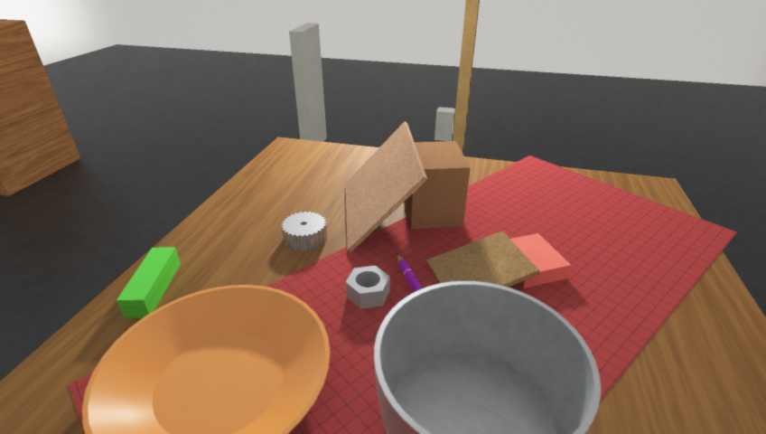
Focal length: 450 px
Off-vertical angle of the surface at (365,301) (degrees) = 0°
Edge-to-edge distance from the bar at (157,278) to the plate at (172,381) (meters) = 0.024 m
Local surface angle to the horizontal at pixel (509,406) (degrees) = 0°
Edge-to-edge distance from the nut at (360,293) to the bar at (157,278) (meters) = 0.155 m
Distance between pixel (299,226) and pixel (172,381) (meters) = 0.177 m
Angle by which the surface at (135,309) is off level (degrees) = 90°
